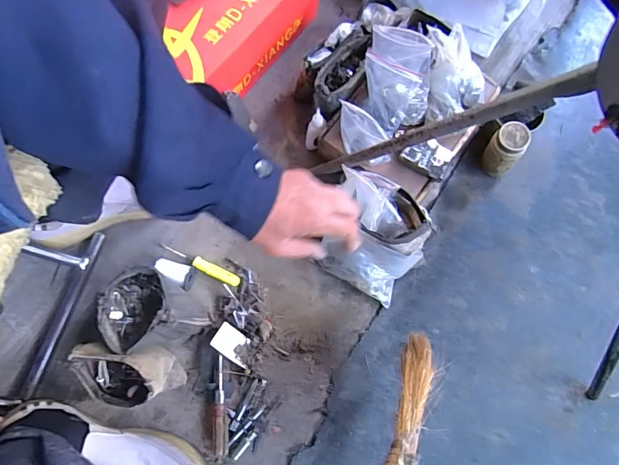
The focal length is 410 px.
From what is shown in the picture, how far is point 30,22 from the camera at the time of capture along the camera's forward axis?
0.237 metres

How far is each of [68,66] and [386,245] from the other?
0.368 meters

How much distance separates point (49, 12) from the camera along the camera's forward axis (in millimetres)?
242

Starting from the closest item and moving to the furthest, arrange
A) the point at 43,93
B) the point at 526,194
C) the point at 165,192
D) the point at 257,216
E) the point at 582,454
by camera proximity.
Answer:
the point at 43,93 < the point at 165,192 < the point at 257,216 < the point at 582,454 < the point at 526,194

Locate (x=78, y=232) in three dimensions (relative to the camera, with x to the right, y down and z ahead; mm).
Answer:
(-317, 1, 579)

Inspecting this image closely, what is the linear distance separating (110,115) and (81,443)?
378 millimetres

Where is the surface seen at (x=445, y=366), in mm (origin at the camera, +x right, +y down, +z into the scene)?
(193, 189, 562)

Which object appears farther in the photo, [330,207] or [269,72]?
[269,72]

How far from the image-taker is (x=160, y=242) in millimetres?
605

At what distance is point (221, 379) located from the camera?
1.815 feet

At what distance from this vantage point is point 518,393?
547 mm

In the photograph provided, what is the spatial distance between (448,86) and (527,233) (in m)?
0.249

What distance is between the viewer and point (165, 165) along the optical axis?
0.332m

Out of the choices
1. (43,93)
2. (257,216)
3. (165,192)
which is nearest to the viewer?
(43,93)

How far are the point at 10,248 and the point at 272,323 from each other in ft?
1.033

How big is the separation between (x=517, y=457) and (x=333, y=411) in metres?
0.253

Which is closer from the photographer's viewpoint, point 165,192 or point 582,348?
point 165,192

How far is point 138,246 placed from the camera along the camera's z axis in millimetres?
606

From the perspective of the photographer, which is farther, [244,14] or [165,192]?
[244,14]

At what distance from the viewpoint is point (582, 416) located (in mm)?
535

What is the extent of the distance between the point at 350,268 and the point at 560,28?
56.7cm

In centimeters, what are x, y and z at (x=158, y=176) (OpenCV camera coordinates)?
(-11.9, -4.4, 33.3)

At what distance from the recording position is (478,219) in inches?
24.37
